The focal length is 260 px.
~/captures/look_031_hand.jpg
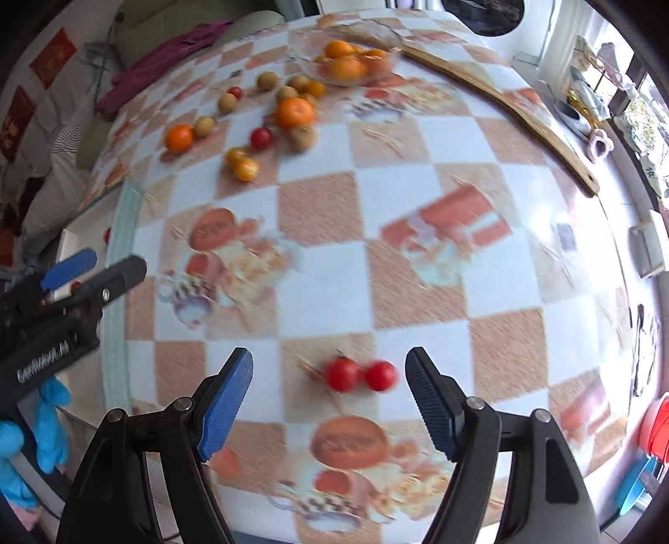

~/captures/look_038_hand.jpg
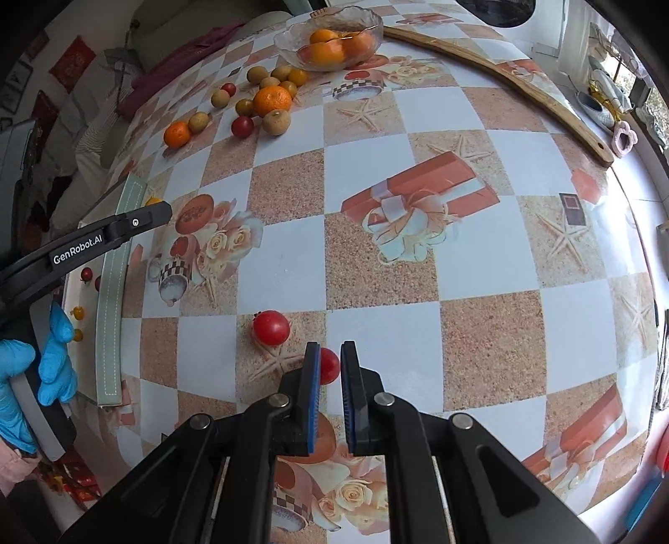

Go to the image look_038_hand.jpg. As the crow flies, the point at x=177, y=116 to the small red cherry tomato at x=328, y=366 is 44.6 cm.
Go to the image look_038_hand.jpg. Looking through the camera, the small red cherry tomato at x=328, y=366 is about 13.5 cm away.
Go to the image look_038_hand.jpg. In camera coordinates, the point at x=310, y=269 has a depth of 16.3 cm.
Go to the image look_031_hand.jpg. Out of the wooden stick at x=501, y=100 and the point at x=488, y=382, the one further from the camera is the wooden stick at x=501, y=100.
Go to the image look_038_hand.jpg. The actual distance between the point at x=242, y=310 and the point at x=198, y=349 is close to 5.2 cm.
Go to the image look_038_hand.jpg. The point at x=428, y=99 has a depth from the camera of 16.7 cm.
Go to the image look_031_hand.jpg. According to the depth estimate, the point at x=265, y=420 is 16.6 cm from the camera.
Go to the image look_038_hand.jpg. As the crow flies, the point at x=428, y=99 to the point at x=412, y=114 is 2.8 cm.
